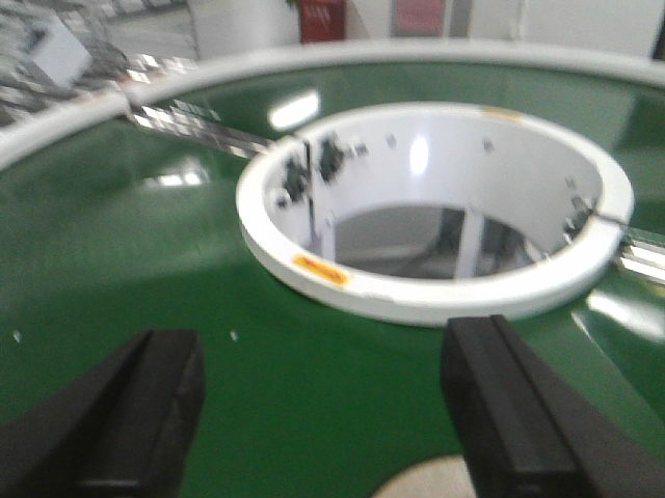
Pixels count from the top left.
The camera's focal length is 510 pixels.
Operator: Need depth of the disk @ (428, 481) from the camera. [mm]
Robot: Approx. 402 millimetres
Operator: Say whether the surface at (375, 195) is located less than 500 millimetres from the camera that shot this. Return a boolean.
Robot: False
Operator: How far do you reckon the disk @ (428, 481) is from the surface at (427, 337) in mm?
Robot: Approx. 195 millimetres
